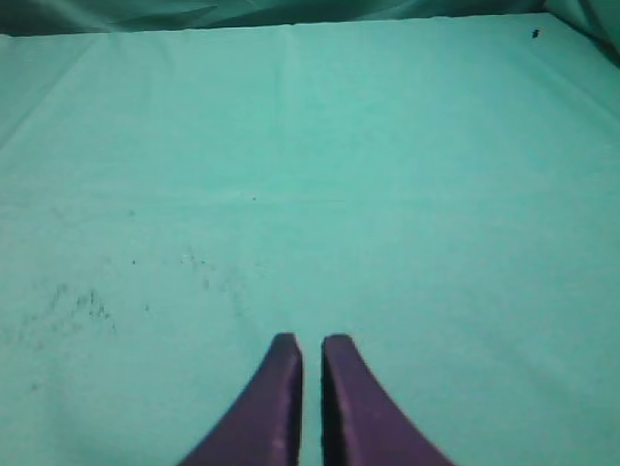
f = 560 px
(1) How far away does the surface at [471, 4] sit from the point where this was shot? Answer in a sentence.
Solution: The estimated depth of the surface at [471, 4] from the camera is 0.663 m.
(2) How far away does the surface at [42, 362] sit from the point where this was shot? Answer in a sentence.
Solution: The estimated depth of the surface at [42, 362] from the camera is 0.293 m.
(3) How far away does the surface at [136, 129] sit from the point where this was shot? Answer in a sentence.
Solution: The estimated depth of the surface at [136, 129] from the camera is 0.478 m.
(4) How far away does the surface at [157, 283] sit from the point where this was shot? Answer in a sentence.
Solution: The estimated depth of the surface at [157, 283] from the camera is 0.333 m.
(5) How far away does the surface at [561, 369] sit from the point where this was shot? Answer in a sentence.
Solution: The estimated depth of the surface at [561, 369] from the camera is 0.274 m.
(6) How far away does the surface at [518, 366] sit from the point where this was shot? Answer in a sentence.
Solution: The estimated depth of the surface at [518, 366] from the camera is 0.276 m.
